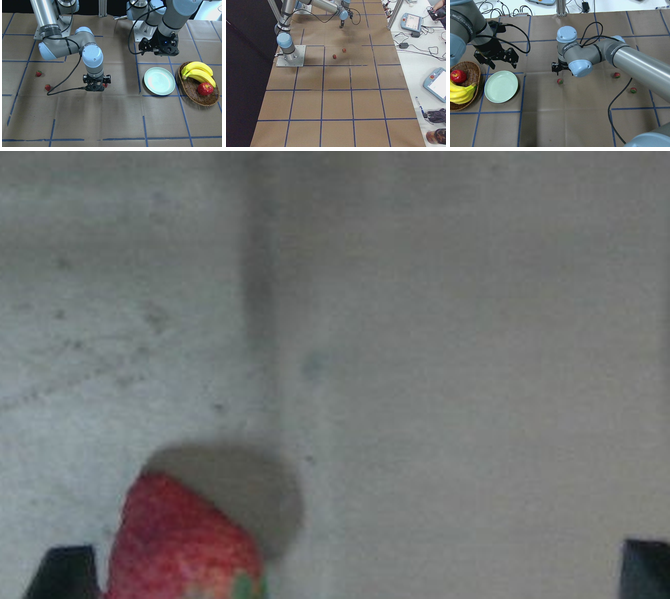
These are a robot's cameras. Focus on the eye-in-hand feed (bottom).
Is the strawberry at (x=180, y=573) beyond where the jaws end up after a 0.035 m advance along their pointing direction? Yes or no?
No.
sideways move needed to align with the strawberry at (x=180, y=573) (meters)? Tell me briefly.
Approximately 0.032 m left.
